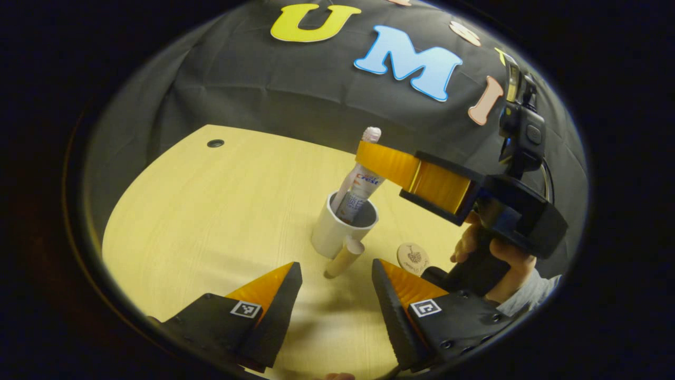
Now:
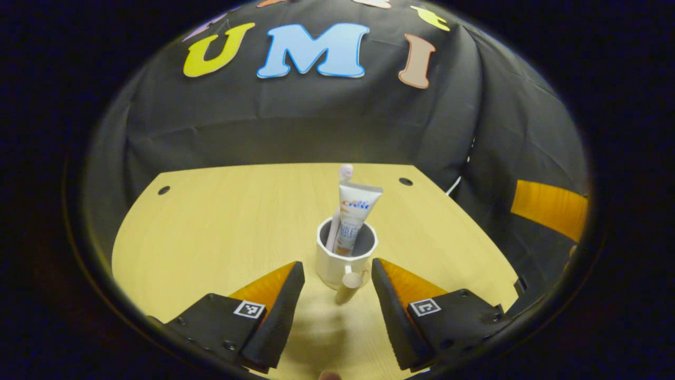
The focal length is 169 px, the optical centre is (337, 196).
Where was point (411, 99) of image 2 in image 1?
[469, 131]
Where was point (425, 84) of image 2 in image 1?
[483, 122]
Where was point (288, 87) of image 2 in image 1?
[380, 86]
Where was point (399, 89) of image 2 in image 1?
[464, 121]
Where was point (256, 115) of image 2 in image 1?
[341, 100]
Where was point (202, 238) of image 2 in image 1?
[283, 213]
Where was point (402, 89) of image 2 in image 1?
[466, 122]
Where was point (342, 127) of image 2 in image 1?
[409, 138]
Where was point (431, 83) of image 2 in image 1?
[487, 122]
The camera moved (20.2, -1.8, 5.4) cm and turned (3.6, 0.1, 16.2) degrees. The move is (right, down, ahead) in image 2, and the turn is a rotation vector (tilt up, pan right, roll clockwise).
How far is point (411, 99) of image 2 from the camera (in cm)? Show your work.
Same point in image 1: (469, 131)
Lens distortion: too large to triangulate
Estimated depth ~ 53.7 cm
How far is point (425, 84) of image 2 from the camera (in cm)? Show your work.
Same point in image 1: (483, 122)
Lens distortion: too large to triangulate
Estimated depth ~ 48.0 cm
